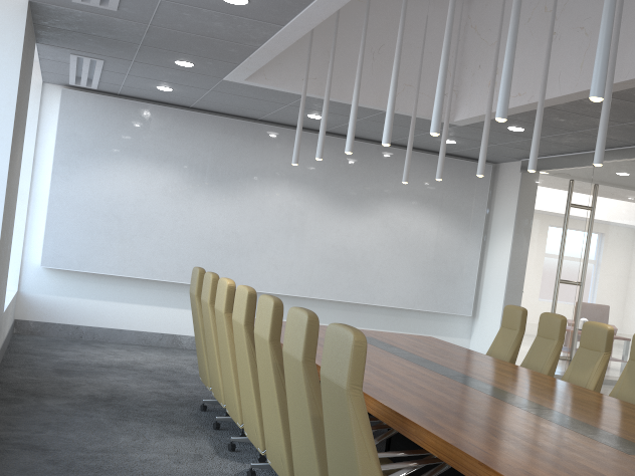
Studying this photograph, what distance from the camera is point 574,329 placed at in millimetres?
11537

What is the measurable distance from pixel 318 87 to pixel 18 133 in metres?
3.41

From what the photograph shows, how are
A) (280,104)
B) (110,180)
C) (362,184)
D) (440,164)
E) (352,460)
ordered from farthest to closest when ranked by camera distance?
(362,184) > (110,180) > (280,104) > (440,164) > (352,460)

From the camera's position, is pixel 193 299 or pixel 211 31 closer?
pixel 211 31

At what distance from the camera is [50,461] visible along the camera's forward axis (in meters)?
6.34

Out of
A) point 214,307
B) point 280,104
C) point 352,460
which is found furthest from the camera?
point 280,104

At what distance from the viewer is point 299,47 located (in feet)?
34.0

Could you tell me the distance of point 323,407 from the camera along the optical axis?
429 cm

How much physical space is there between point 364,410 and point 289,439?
1.59 meters

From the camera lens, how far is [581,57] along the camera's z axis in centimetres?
822

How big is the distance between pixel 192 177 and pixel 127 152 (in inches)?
37.8

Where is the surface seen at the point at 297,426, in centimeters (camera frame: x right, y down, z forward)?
(-11, 104, 488)

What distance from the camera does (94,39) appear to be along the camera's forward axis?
30.1ft

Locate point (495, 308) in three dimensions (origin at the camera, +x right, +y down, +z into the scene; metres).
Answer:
(2.80, 1.11, 13.82)

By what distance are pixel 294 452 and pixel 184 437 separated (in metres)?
2.74

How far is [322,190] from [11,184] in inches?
230

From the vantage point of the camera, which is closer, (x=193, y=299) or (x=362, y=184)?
(x=193, y=299)

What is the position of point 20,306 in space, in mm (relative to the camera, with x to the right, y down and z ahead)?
(-4121, 968, 12663)

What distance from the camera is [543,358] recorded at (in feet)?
28.7

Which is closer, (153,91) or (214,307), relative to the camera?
(214,307)

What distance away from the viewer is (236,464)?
6.85 meters

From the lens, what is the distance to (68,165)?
496 inches

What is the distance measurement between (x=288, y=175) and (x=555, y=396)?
765cm
